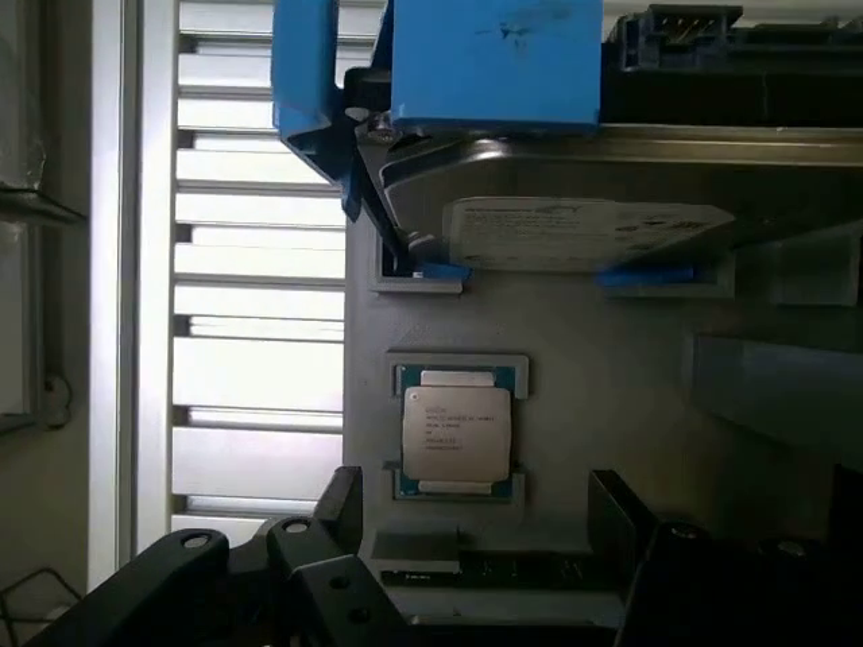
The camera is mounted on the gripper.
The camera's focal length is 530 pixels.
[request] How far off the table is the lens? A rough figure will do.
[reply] Approx. 22 cm.
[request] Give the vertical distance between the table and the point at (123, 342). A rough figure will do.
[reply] Approx. 0 cm.
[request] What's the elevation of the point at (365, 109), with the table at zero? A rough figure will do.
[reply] Approx. 15 cm.
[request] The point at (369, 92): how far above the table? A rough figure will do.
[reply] Approx. 15 cm.
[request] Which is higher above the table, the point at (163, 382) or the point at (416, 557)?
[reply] The point at (416, 557).
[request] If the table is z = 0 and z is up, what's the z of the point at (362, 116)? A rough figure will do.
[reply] Approx. 15 cm.
